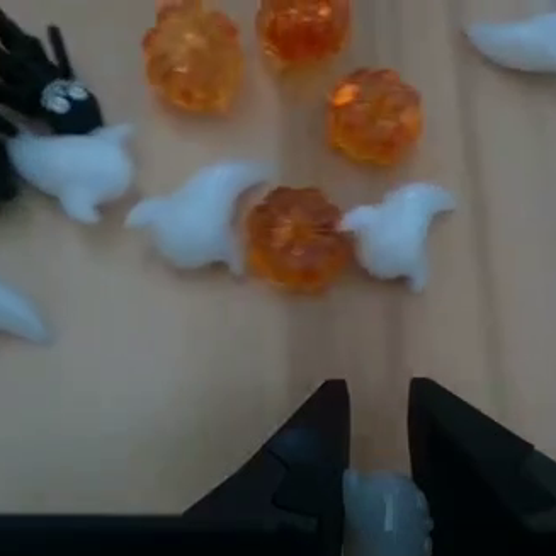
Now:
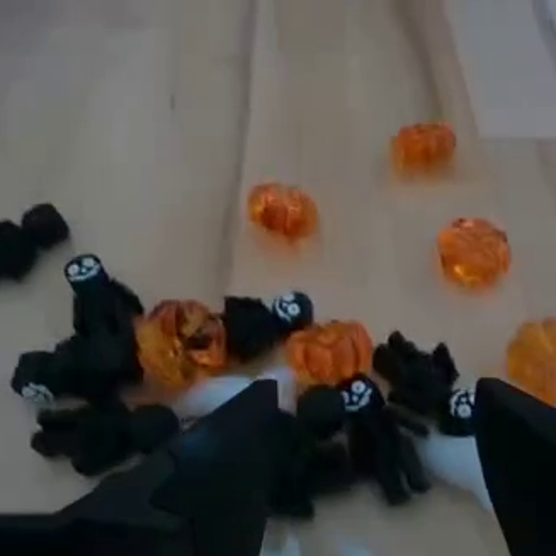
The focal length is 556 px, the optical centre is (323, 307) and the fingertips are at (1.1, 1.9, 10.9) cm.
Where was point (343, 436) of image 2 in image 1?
out of view
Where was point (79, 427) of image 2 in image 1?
out of view
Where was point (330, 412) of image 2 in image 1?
out of view
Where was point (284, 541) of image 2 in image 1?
out of view
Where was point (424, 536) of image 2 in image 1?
[12, 247]
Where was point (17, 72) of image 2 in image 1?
out of view
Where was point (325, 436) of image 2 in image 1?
out of view
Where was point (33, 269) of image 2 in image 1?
out of view
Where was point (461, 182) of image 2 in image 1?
out of view
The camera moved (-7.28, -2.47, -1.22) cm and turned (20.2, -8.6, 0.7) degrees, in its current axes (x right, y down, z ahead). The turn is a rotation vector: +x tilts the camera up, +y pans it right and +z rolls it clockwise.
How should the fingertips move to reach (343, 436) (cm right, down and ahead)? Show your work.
Match in image 1: out of view, so can't triangulate
Depth by eye ~ 14.1 cm
Right of the camera = (x - centre x) * depth / focal length = (343 - 323) * 14.1 / 556 = 0.5 cm
Down from the camera = (y - centre y) * depth / focal length = (436 - 307) * 14.1 / 556 = 3.3 cm
From the fingertips = (right, down, depth) - fingertips = (0.5, 3.3, 14.1) - (1.1, 1.9, 10.9) = (-0.6, 1.4, 3.2) cm
Between the fingers? no
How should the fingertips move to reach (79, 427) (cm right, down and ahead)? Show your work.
Match in image 1: out of view, so can't triangulate
Depth by eye ~ 13.9 cm
Right of the camera = (x - centre x) * depth / focal length = (79 - 323) * 13.9 / 556 = -6.1 cm
Down from the camera = (y - centre y) * depth / focal length = (427 - 307) * 13.9 / 556 = 3.0 cm
From the fingertips = (right, down, depth) - fingertips = (-6.1, 3.0, 13.9) - (1.1, 1.9, 10.9) = (-7.2, 1.1, 3.0) cm
Between the fingers? no
